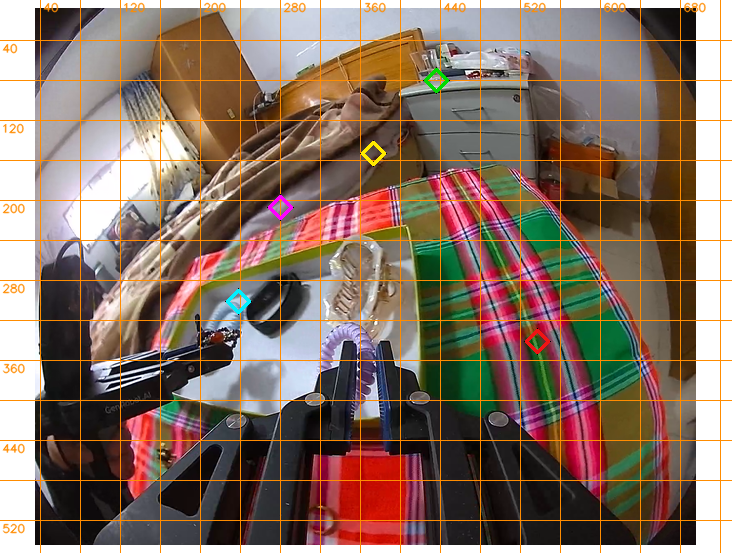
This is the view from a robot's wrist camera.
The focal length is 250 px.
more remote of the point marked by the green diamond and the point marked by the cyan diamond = point marked by the green diamond
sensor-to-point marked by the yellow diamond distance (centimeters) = 66.2
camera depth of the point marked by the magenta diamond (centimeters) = 54.2
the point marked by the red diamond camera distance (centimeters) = 13.1
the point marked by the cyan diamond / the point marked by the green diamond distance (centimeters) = 80.1
